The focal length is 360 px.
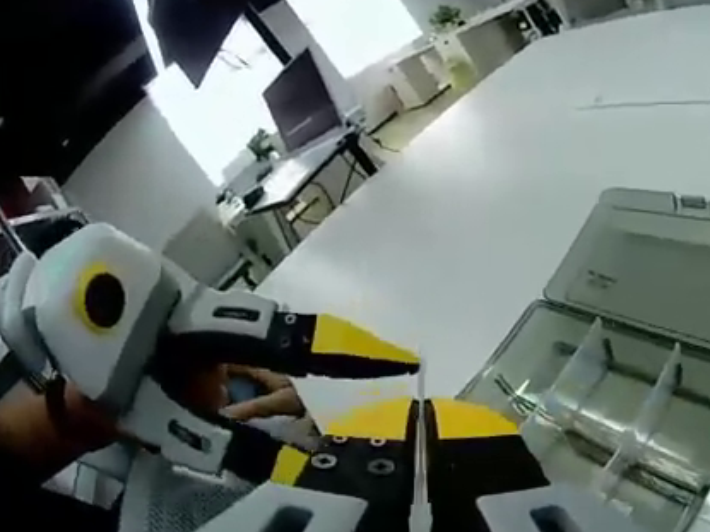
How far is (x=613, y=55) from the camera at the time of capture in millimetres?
508

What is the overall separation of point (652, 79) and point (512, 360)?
525 millimetres

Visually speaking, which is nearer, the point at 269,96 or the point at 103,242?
the point at 103,242

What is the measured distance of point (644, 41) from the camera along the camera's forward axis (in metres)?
0.462

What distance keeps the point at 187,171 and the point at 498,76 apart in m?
3.970

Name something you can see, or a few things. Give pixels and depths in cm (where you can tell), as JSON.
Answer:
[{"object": "clear plastic compartment box", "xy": [637, 411]}, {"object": "broad white table", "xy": [637, 146], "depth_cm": 30.7}]

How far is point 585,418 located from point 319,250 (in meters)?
0.580

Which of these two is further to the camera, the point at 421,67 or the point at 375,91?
the point at 375,91

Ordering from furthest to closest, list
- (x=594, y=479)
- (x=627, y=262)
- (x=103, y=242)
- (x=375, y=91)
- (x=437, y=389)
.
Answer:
(x=375, y=91)
(x=437, y=389)
(x=627, y=262)
(x=594, y=479)
(x=103, y=242)

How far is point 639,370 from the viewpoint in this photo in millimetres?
168

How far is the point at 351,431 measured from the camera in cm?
8.4

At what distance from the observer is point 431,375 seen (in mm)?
300

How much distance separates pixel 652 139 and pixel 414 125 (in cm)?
387.1

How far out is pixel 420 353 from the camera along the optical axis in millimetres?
331

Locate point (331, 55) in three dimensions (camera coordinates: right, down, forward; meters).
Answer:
(-0.409, -2.834, 4.300)

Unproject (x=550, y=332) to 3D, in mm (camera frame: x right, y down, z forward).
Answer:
(133, 49, 220)

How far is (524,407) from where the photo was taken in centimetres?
21.7

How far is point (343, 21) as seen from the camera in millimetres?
4199
